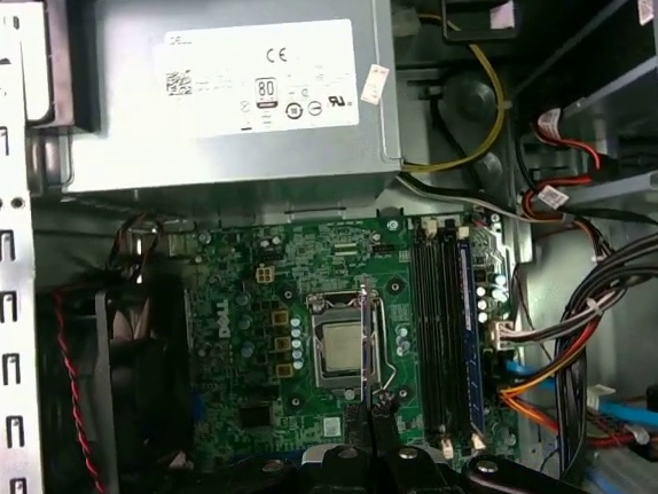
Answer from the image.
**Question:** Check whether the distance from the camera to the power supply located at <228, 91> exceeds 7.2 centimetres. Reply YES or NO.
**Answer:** YES

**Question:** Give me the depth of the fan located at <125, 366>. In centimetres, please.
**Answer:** Looks like 20.6 centimetres.

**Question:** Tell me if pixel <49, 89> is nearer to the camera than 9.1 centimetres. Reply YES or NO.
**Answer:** NO

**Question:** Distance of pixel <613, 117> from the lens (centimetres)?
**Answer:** Roughly 26.1 centimetres from the viewpoint.

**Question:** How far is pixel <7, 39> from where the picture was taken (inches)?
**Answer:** Pixel <7, 39> sits about 6.5 inches away.

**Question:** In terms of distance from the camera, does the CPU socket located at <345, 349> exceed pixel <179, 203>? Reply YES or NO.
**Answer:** YES

